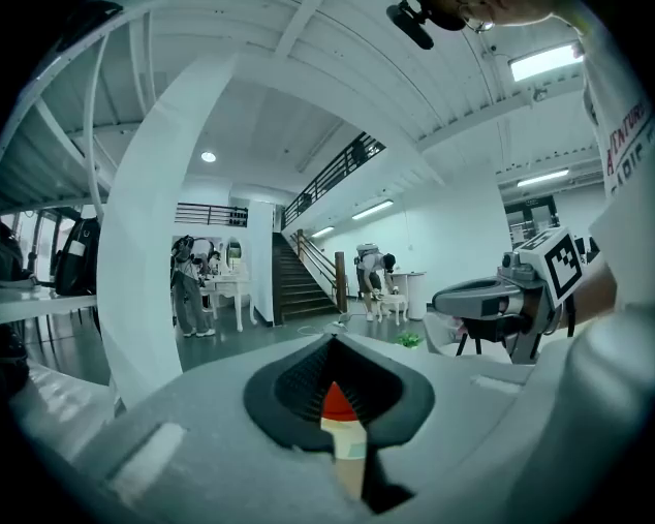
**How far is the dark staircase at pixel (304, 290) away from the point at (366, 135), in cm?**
roughly 389.1 cm

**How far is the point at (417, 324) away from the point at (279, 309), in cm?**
roughly 222.5 cm

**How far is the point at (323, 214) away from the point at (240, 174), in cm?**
roughly 429.6 cm

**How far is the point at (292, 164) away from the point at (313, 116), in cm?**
roughly 258.1 cm

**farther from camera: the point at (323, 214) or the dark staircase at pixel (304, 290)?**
The point at (323, 214) is farther.

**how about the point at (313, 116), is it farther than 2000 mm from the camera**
yes

